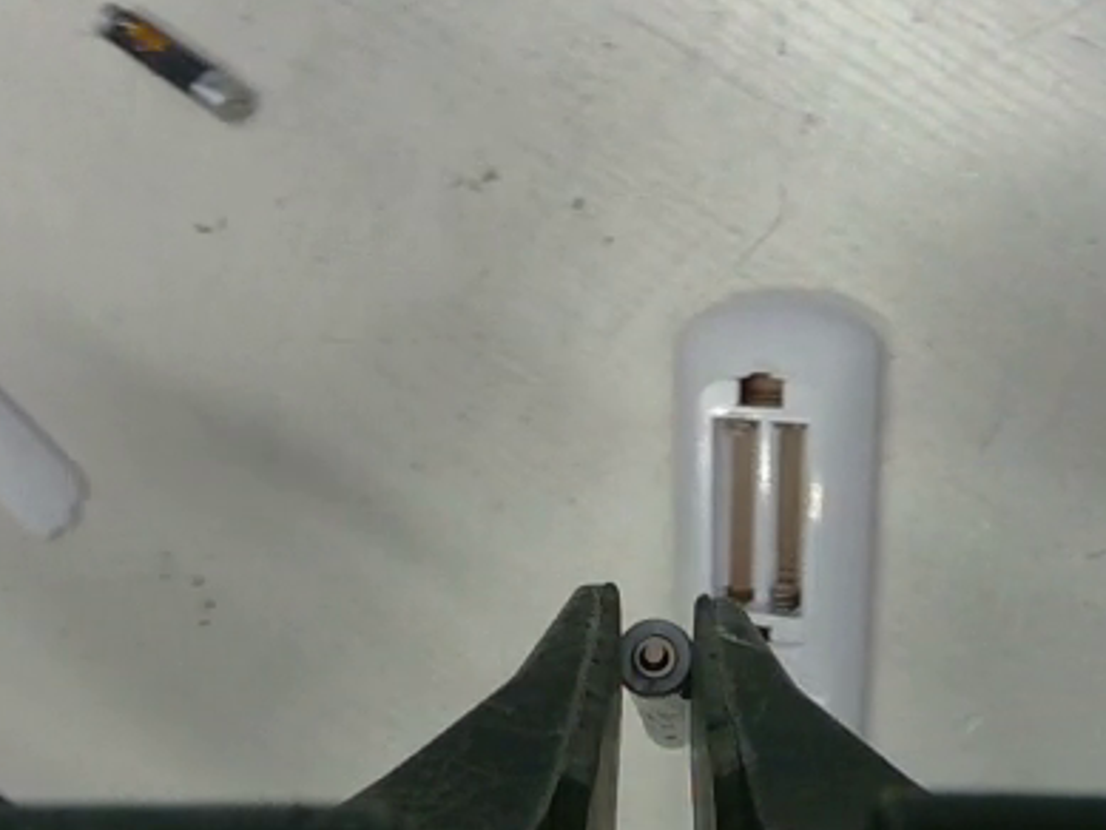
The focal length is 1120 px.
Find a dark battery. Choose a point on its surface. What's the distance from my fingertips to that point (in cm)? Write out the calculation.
Where the fingertips would meet: pixel (654, 620), depth ≈ 14.9 cm
Dark battery: pixel (129, 29), depth ≈ 27.8 cm
Ahead = object depth − fingertip depth = 27.8 − 14.9 = 12.9 cm
Right of the fingertips ≈ -13.4 cm
Down from the fingertips ≈ -13.1 cm
Distance = √(ahead² + right² + down²) = √(12.9² + (-13.4)² + (-13.1)²) = 22.8 cm
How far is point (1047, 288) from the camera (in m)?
0.24
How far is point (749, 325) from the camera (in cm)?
25.5
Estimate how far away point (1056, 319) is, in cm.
24.0
